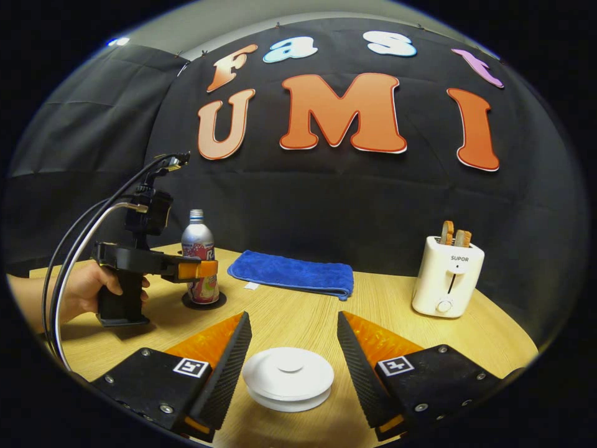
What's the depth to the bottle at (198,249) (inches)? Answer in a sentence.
It's roughly 12.0 inches from the lens.
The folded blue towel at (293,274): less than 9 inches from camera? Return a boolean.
false
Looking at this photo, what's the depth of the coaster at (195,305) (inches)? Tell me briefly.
13.0 inches or so.
